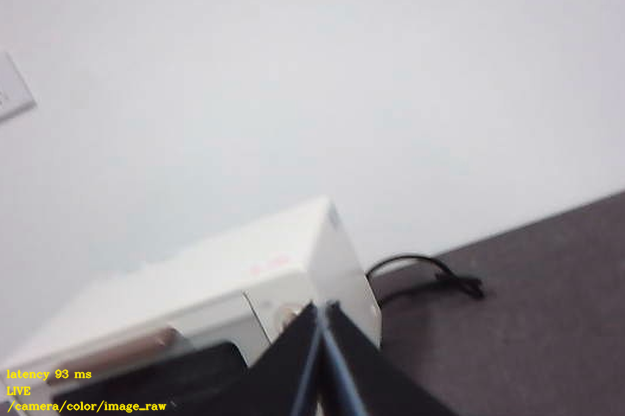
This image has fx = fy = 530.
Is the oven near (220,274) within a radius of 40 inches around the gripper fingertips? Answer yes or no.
Yes

